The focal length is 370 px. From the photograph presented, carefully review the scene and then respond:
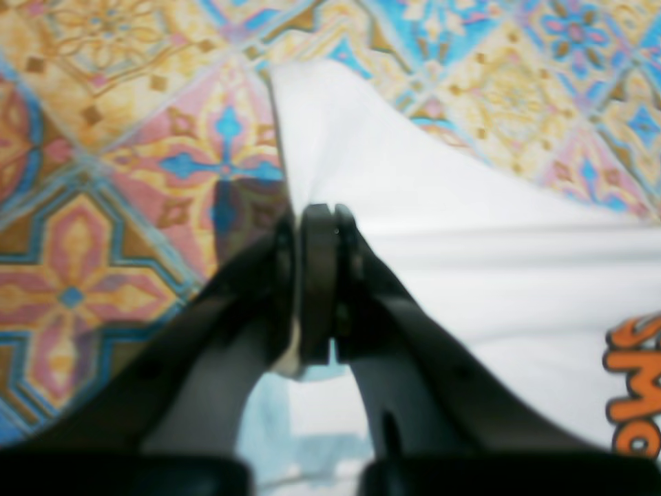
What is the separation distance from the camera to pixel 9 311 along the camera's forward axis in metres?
0.150

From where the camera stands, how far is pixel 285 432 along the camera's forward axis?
167 millimetres

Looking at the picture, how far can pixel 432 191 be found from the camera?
0.691 feet

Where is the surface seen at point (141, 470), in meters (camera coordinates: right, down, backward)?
(-0.020, 0.024, -0.039)

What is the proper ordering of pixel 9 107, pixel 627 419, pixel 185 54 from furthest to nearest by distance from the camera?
pixel 627 419 > pixel 185 54 > pixel 9 107

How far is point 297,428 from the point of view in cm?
16.8

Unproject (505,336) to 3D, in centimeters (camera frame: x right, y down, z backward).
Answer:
(9.9, 5.0, -21.6)

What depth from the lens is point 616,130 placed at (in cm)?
28.8

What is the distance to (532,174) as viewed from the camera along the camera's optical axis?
0.254m

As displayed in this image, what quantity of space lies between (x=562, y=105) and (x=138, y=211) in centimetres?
28.6

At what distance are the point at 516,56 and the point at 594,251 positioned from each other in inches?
5.57

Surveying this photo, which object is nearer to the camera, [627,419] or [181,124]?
[181,124]

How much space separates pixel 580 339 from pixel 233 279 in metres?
0.232

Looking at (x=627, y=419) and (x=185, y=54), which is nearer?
(x=185, y=54)

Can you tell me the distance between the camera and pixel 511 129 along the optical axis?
0.253 m

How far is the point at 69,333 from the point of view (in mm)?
156

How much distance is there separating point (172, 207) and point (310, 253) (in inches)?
4.23

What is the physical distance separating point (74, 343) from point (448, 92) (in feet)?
0.808

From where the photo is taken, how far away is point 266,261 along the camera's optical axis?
0.306 ft

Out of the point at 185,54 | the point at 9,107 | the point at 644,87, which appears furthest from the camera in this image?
the point at 644,87

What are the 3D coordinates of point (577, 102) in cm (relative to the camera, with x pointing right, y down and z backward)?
(17.8, -10.5, -27.7)

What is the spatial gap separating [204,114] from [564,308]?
23.3 centimetres

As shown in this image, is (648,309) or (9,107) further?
(648,309)
